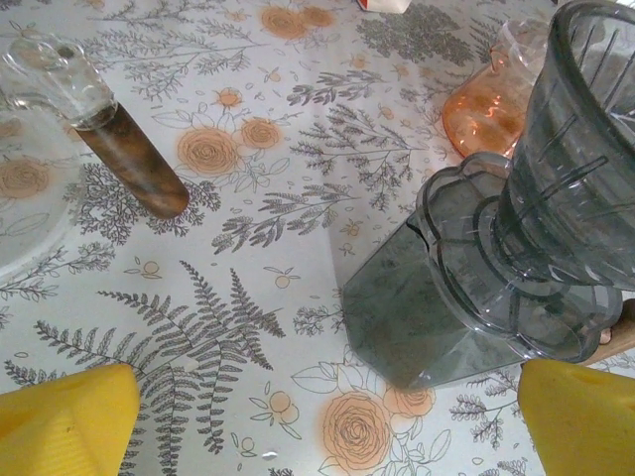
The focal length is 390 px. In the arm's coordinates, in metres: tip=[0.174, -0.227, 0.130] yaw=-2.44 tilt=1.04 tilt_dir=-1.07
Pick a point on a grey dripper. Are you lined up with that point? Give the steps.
Grey dripper: at (576, 178)
Spot straight below the gripper: (252, 428)
Gap right in the image ≈ 0.050 m
Gap up in the image ≈ 0.041 m
Image right, in the arm's axes = (cos(yaw), sin(yaw)) = (cos(-2.44), sin(-2.44)) = (-0.764, -0.645)
Image up, in the arm's axes = (-sin(yaw), cos(yaw)) = (0.645, -0.764)
Move = gap right × image right + gap up × image up = 0.050 × (-0.764, -0.645) + 0.041 × (0.645, -0.764) = (-0.012, -0.064) m
New position = tip + move = (0.174, -0.227) + (-0.012, -0.064) = (0.162, -0.291) m
Distance to move = √((-0.012)² + (-0.064)²) = 0.065 m
Lined up (within 0.02 m)? 0.065 ≥ 0.02, so no
